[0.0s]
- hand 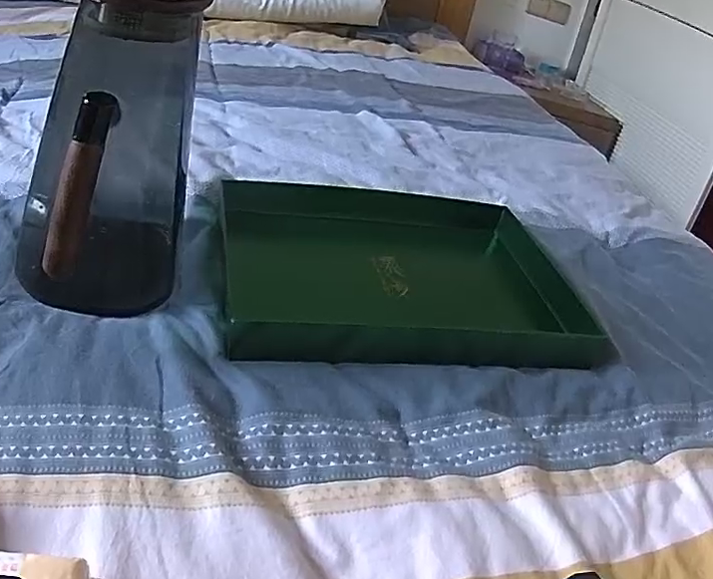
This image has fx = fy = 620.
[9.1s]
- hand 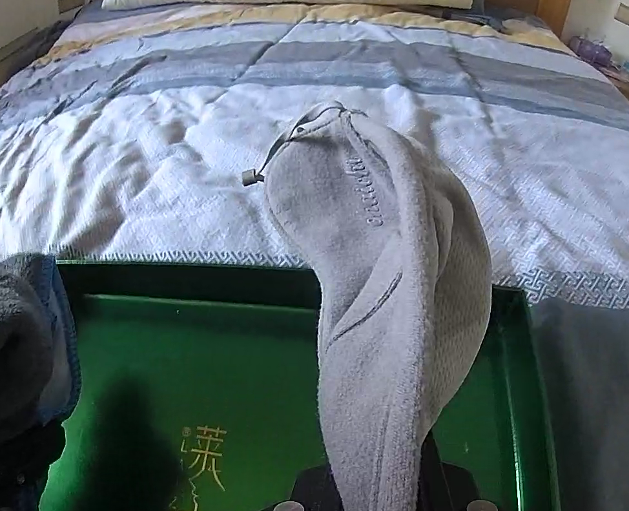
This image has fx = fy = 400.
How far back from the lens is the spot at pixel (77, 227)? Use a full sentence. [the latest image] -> The range from the camera to the spot at pixel (77, 227) is 11.3 in.
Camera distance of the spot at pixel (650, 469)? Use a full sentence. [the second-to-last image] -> The depth of the spot at pixel (650, 469) is 18.4 in.
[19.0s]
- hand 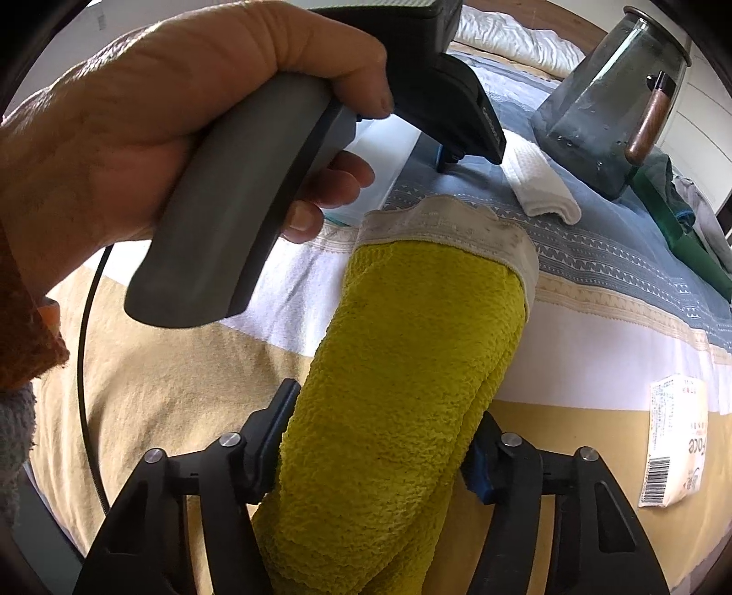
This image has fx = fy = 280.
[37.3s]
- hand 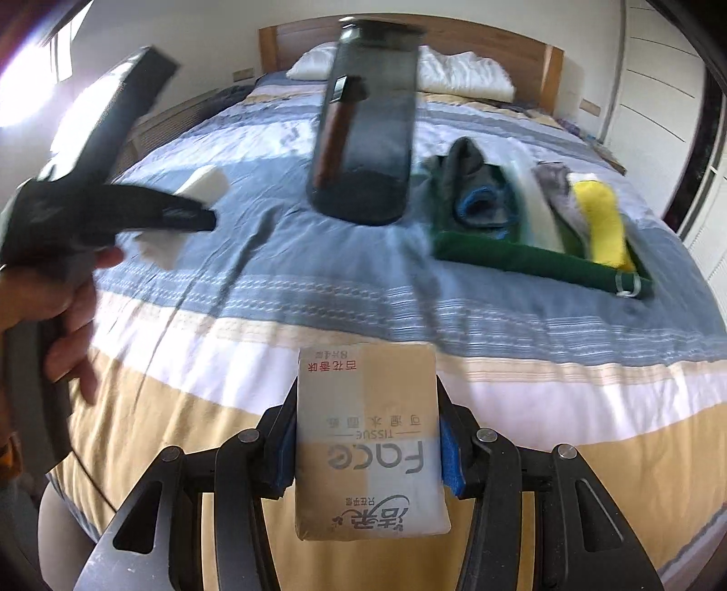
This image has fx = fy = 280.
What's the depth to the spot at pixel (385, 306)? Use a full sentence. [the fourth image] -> The distance from the camera to the spot at pixel (385, 306) is 9.5 in.
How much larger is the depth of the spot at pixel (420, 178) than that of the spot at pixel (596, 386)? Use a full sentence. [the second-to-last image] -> Subtracting the depth of the spot at pixel (596, 386) from that of the spot at pixel (420, 178) gives 2.5 in.
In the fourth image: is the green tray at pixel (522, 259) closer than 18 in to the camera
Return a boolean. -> true
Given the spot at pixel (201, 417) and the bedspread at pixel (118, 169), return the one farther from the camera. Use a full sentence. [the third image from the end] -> Out of the spot at pixel (201, 417) and the bedspread at pixel (118, 169), the one further from the camera is the bedspread at pixel (118, 169).
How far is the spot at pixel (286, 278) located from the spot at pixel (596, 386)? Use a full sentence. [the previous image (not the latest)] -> distance from the spot at pixel (286, 278) to the spot at pixel (596, 386) is roughly 6.8 in
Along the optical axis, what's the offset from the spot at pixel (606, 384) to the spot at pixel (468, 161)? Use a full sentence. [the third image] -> Along the optical axis, the spot at pixel (468, 161) is offset behind the spot at pixel (606, 384) by 3.1 in.
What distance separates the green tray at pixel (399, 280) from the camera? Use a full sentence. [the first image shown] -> Looking through the camera, the green tray at pixel (399, 280) is about 23.7 in away.
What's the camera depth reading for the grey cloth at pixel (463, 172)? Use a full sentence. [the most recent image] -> The distance between the lens and the grey cloth at pixel (463, 172) is 12.3 in.
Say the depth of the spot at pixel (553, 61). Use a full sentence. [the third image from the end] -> The distance from the camera to the spot at pixel (553, 61) comes out to 25.9 in.
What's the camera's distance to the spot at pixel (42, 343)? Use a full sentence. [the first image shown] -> The spot at pixel (42, 343) is at a depth of 16.8 in.
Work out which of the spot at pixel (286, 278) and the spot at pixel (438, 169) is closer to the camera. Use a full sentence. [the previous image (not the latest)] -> Comparing how far the spot at pixel (286, 278) and the spot at pixel (438, 169) are from the camera, the nearer is the spot at pixel (286, 278).
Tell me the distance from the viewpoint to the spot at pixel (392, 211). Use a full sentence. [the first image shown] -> The spot at pixel (392, 211) appears at a camera distance of 26.7 in.
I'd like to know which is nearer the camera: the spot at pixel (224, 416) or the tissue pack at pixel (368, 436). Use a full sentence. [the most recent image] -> The nearer to the camera, of the spot at pixel (224, 416) and the tissue pack at pixel (368, 436), is the tissue pack at pixel (368, 436).
